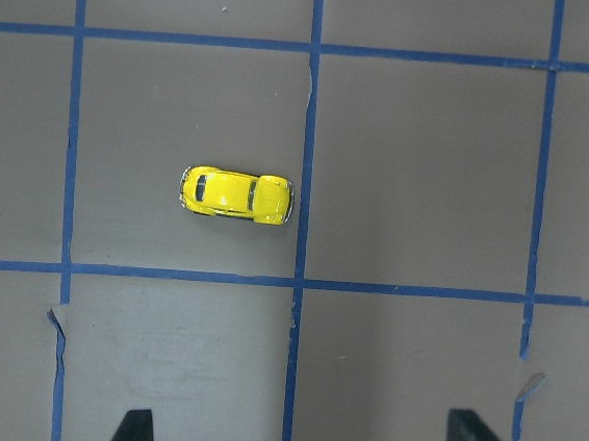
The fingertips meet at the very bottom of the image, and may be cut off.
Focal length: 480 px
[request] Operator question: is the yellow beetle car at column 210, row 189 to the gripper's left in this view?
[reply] Yep
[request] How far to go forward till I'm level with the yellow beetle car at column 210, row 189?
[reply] The yellow beetle car at column 210, row 189 is 32.4 centimeters ahead.
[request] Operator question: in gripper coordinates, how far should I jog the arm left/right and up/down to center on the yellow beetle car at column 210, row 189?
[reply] It's 6.0 centimeters to the left and 8.1 centimeters up.
